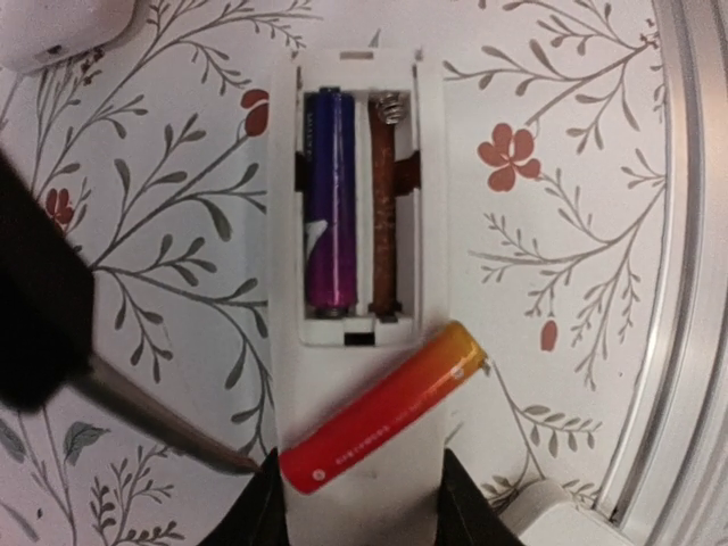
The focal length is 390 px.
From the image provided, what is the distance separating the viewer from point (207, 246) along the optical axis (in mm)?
93

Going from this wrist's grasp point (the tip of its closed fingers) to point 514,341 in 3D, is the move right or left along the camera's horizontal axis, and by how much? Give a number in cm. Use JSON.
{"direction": "right", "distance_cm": 4.0}

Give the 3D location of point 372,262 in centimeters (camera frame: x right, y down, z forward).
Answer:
(0.2, -0.1, 8.0)

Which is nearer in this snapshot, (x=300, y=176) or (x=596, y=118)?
(x=300, y=176)

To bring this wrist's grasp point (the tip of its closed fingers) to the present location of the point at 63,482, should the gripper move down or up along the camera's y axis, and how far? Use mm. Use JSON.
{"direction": "down", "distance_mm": 23}

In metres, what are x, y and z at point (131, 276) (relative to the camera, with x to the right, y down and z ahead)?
(-0.062, 0.002, 0.093)

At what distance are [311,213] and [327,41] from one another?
5.4 cm

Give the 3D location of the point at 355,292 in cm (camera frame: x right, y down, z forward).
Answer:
(-0.1, 0.5, 7.6)

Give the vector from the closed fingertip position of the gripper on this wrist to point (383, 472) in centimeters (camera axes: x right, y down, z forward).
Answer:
(0.5, -0.7, -1.7)

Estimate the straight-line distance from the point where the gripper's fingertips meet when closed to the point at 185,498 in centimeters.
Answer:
5.6

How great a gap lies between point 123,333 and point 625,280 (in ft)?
0.473

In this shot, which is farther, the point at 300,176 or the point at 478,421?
the point at 478,421

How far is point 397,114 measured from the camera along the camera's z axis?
3.00 inches

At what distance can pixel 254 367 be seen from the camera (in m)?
0.094

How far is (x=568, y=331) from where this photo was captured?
3.77 inches

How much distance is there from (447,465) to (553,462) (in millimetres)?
43

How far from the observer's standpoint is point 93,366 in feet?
0.305

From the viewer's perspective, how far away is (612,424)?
3.82 inches

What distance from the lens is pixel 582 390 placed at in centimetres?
9.6

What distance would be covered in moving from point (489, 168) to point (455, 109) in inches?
0.70

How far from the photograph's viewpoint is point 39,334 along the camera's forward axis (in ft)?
0.298

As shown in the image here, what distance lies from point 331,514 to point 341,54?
0.101m

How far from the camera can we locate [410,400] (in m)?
0.069

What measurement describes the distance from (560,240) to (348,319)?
0.203 ft

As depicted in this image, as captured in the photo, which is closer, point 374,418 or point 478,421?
point 374,418
